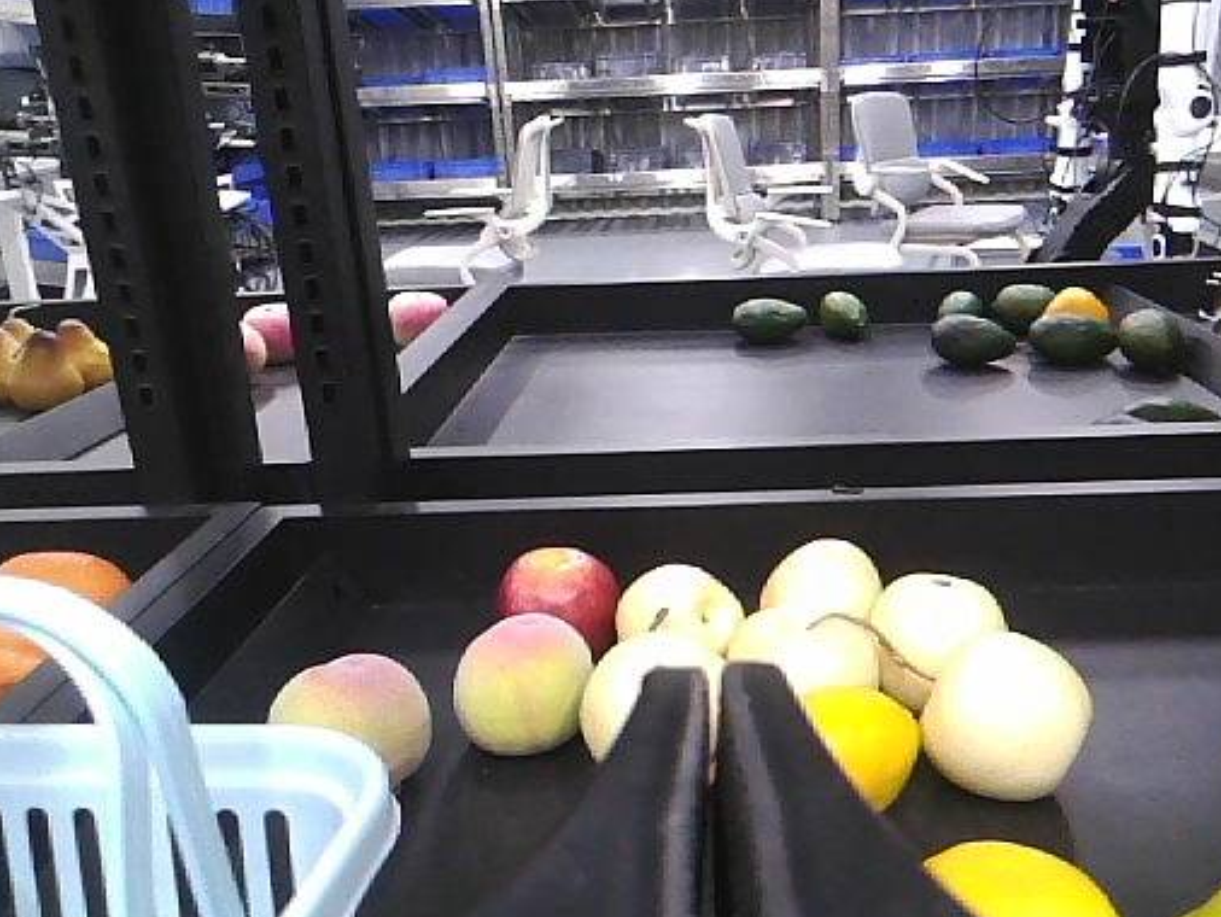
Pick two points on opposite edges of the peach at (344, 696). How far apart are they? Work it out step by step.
Real span ≈ 7.4 cm
Endpoints: (299, 672), (427, 740)
Span in the image = √((427 - 299)² + (740 - 672)²) = 145 px
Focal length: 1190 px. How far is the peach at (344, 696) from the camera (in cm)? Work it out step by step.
Depth = focal length × real span / span in the image = 1190 × 7.4 / 145 = 60.7 cm
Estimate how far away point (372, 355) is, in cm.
85.8
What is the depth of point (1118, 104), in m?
2.323
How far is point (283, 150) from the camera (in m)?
0.780
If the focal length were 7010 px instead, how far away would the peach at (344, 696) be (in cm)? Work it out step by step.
Depth = focal length × real span / span in the image = 7010 × 7.4 / 145 = 357.8 cm
